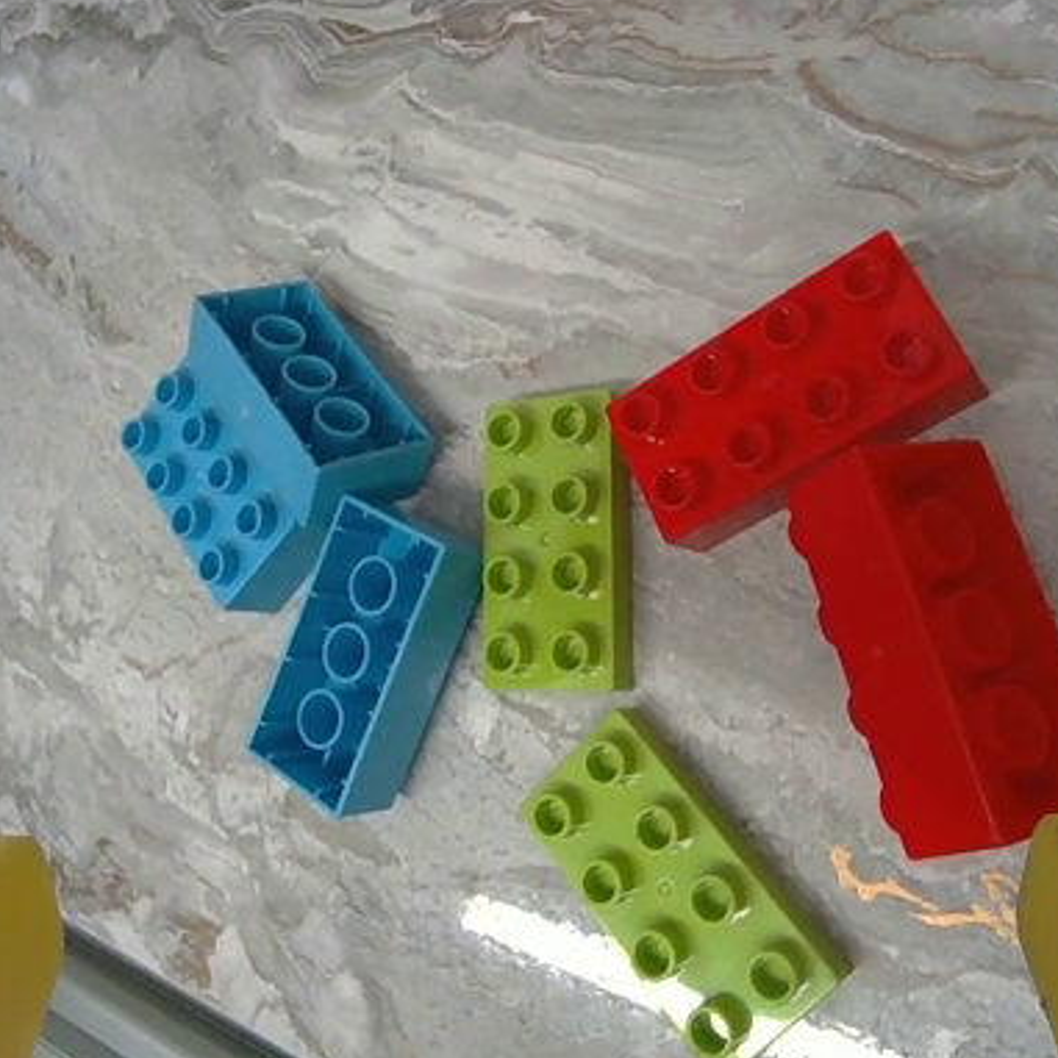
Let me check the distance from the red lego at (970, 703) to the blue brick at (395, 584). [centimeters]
roughly 12 centimeters

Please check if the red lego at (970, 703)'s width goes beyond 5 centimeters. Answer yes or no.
no

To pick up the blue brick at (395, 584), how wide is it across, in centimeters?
roughly 4 centimeters

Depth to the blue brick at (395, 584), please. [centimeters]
roughly 23 centimeters

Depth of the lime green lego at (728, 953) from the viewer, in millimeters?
roughly 198 millimeters

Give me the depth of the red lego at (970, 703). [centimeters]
roughly 16 centimeters

